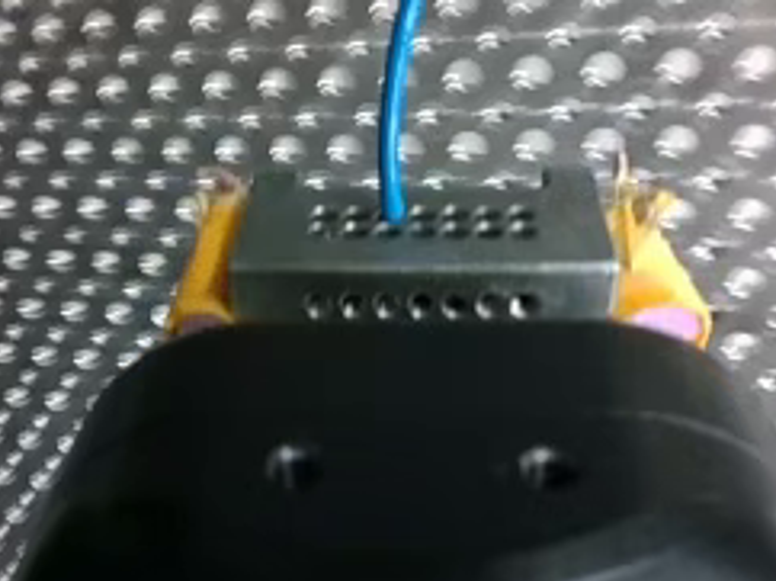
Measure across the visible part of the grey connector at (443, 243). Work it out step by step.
True span: about 4.1 cm
Edges: (235, 243), (614, 243)
Span in the image = 614 - 235 = 379 px
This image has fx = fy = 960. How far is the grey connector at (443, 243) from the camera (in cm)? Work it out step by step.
Distance from the camera = focal length * true span / span in the image = 960 * 4.1 / 379 = 10.4 cm
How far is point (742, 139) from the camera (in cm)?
26.2
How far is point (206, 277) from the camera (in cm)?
10.8
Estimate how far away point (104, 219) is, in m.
0.342
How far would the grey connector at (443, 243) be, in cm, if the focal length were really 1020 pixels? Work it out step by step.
Distance from the camera = focal length * true span / span in the image = 1020 * 4.1 / 379 = 11.0 cm
